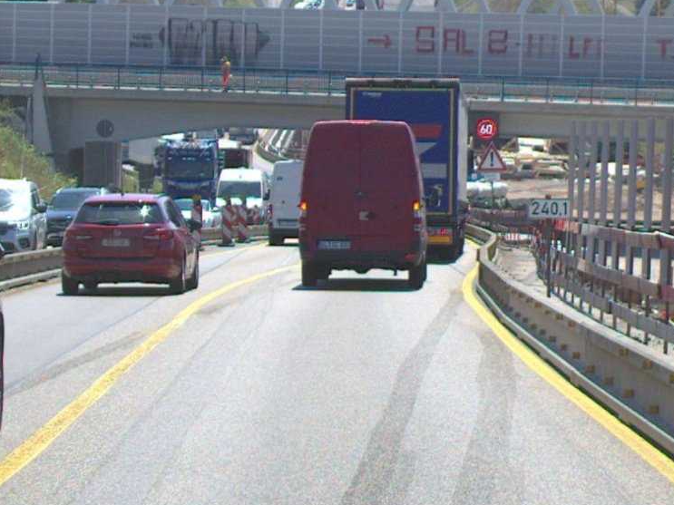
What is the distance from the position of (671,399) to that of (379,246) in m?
28.1

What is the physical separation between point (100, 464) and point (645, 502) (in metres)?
3.40

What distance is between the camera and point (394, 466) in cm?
1758

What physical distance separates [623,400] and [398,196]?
25500mm

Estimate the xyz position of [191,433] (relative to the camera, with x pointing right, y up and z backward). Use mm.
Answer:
(-910, -1132, -19546)

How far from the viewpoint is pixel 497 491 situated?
52.6 ft

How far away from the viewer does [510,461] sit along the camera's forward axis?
58.8 ft

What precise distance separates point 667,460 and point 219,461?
2618 mm

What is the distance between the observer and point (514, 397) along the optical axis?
23.5 m

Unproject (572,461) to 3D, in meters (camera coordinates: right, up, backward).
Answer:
(1.36, -1.20, -17.93)

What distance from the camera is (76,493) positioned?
51.4 ft

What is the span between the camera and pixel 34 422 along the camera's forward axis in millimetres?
20449

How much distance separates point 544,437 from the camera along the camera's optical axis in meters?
19.6

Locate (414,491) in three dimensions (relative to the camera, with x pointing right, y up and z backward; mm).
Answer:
(394, -1223, -15978)

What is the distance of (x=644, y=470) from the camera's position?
17413 millimetres

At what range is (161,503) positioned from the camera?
1525cm
